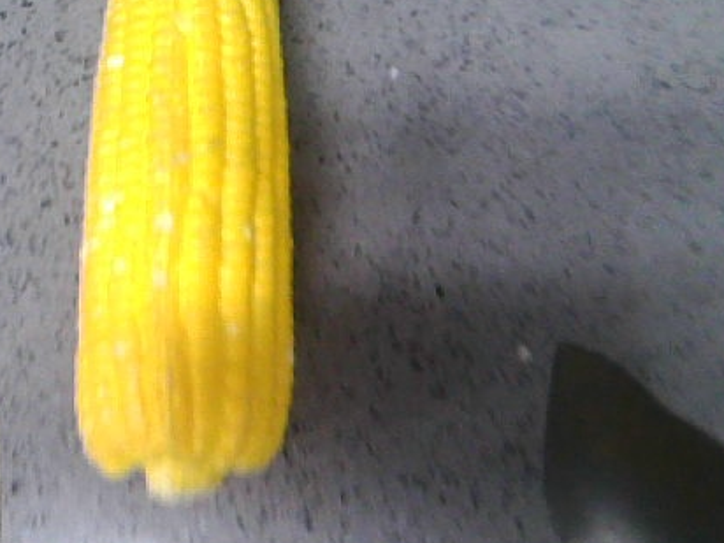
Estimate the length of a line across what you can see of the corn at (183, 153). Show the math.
Real size ≈ 4.7 cm
Opposite edges: (90, 153), (287, 153)
Size in the image = 287 - 90 = 197 px
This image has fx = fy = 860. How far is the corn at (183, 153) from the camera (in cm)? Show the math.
Distance = focal length * real size / size in the image = 860 * 4.7 / 197 = 20.5 cm
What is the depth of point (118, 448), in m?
0.19
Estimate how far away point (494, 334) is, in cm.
23.4
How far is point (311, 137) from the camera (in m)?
0.24
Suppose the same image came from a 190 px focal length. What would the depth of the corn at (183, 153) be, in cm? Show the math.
Distance = focal length * real size / size in the image = 190 * 4.7 / 197 = 4.5 cm
